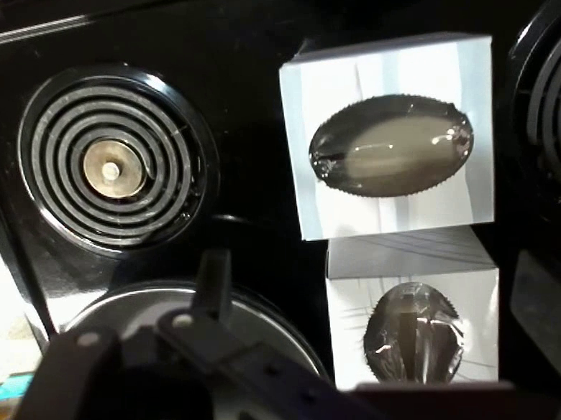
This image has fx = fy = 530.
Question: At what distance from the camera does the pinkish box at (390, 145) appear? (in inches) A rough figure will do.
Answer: It's roughly 13 in from the lens.

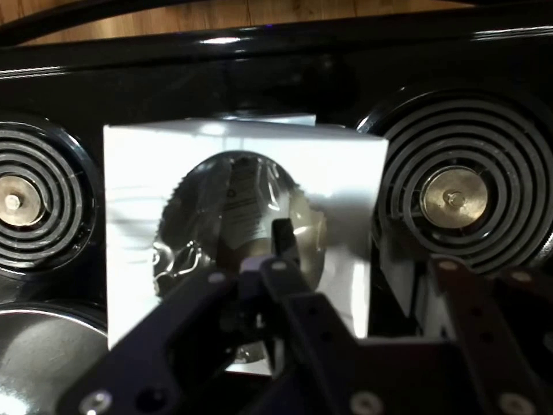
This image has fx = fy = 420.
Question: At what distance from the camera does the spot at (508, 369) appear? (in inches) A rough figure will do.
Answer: It's roughly 3 in from the lens.

